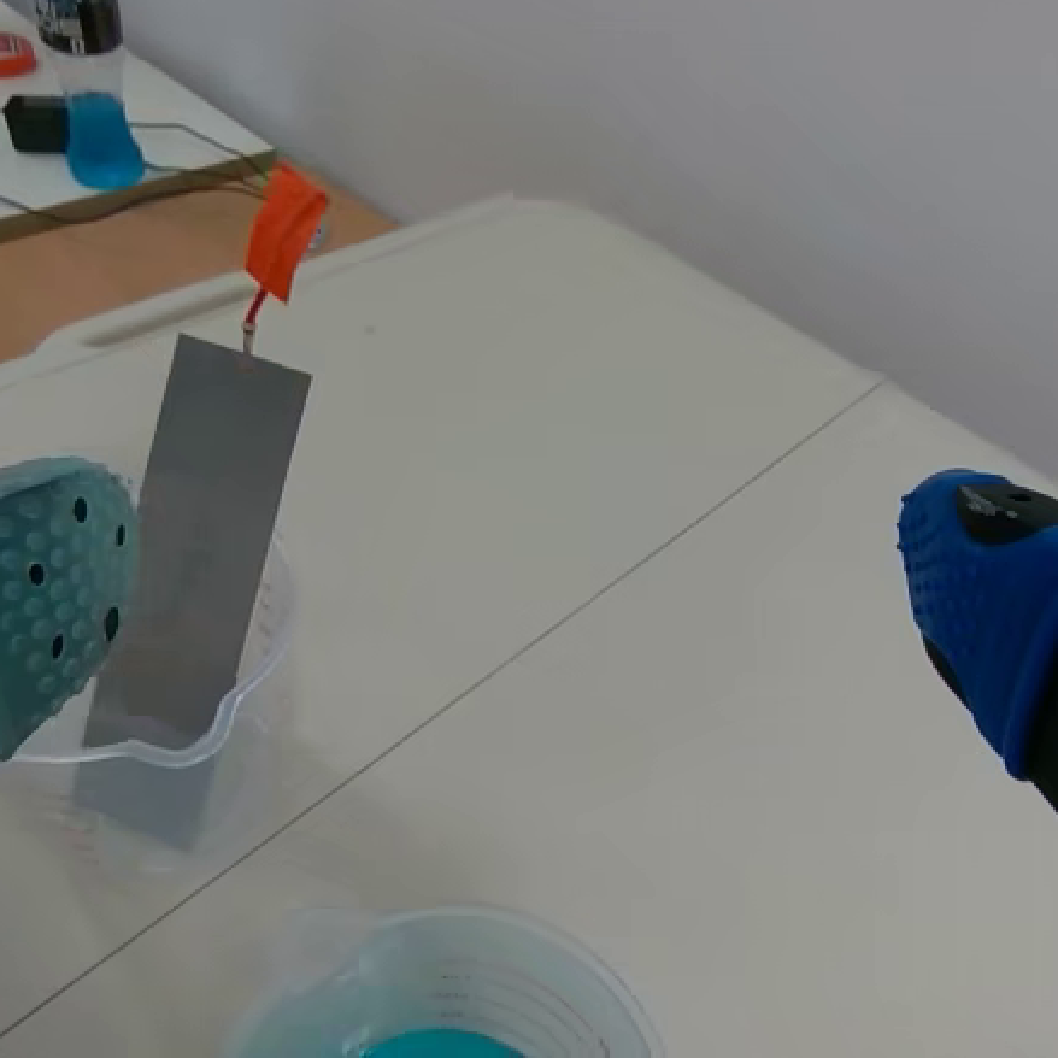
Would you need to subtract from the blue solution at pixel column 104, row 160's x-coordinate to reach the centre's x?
no
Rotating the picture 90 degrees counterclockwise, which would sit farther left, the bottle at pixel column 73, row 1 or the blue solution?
the bottle
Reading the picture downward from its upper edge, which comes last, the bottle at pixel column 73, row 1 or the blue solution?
the blue solution
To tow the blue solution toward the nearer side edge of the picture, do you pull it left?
yes
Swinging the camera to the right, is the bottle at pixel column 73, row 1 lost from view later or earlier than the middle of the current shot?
earlier
